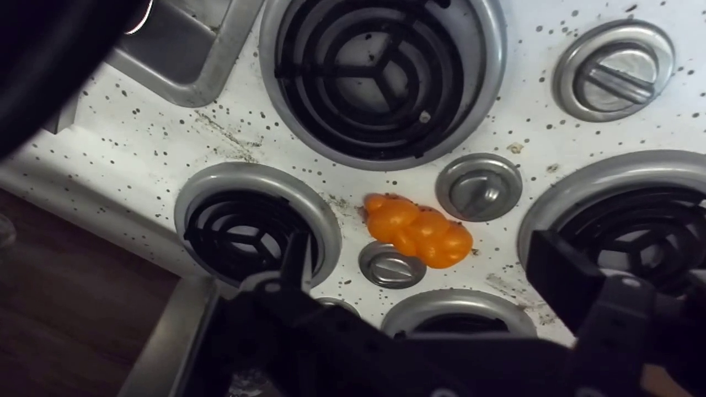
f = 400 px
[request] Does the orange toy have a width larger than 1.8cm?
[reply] Yes
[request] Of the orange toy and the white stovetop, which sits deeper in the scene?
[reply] The white stovetop
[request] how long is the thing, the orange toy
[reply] 7.8cm
